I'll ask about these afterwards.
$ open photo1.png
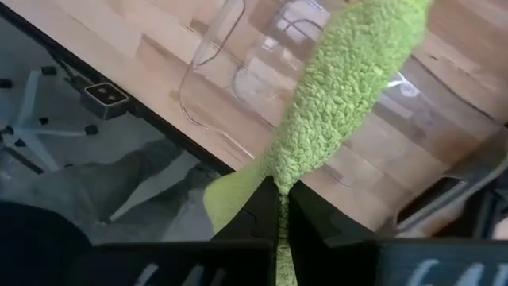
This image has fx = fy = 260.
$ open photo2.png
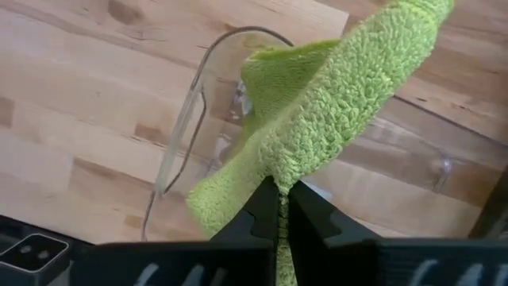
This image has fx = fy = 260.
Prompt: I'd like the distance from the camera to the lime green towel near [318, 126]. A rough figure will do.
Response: 10 centimetres

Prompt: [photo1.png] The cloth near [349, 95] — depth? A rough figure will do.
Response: 10 centimetres

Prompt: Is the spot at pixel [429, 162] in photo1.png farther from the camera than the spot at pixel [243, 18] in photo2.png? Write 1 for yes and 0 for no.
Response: 1

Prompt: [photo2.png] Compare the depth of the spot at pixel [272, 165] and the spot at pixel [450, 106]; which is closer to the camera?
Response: The spot at pixel [272, 165]

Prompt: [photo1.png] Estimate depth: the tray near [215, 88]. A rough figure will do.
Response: 36 centimetres

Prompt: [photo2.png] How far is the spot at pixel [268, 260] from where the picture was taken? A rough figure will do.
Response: 4 centimetres

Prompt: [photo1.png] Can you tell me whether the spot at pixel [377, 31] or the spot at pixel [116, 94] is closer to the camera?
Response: The spot at pixel [377, 31]

